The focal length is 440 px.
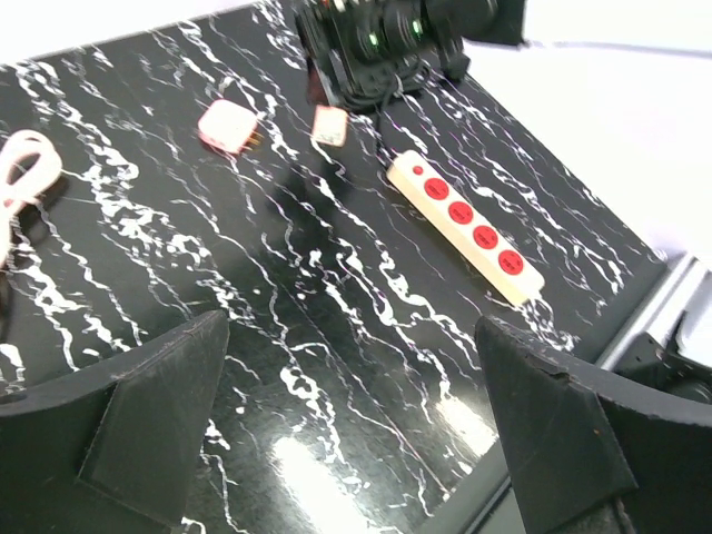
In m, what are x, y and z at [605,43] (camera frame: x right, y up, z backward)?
(0.357, 0.327, -0.617)

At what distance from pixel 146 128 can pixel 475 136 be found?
474 mm

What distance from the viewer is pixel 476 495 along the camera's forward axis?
1.454ft

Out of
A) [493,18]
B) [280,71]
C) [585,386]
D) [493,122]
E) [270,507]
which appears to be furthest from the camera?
[493,122]

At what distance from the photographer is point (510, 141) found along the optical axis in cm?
70.1

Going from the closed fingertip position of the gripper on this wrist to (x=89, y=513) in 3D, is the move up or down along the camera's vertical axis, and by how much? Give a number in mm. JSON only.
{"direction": "down", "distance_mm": 23}

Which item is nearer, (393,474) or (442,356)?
(393,474)

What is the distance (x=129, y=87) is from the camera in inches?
21.65

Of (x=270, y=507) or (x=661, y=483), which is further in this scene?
(x=270, y=507)

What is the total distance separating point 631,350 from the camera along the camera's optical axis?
569 millimetres

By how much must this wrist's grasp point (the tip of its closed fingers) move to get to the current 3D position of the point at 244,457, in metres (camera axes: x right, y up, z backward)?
(-0.103, -0.153, -0.249)

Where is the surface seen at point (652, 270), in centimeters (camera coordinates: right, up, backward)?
(46.2, 0.0, -67.3)

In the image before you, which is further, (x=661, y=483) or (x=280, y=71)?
(x=280, y=71)

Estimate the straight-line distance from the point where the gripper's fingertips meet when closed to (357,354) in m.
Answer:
0.330

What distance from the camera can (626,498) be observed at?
0.228ft

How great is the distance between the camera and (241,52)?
631 millimetres

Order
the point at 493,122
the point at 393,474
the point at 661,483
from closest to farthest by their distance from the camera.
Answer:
the point at 661,483 < the point at 393,474 < the point at 493,122

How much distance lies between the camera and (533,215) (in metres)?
0.640

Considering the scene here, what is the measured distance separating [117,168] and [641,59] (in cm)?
70.5

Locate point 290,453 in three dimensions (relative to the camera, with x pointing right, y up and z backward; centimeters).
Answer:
(-6.3, -17.3, -41.1)

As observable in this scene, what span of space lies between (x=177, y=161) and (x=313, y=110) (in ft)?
0.674

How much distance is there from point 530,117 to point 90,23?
2.189ft

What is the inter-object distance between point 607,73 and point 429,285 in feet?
1.414

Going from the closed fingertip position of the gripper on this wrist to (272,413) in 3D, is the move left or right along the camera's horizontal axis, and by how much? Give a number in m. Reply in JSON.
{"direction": "left", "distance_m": 0.082}

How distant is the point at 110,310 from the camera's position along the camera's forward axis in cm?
42.4

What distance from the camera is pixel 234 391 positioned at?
422 mm

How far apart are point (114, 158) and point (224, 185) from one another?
0.127 metres
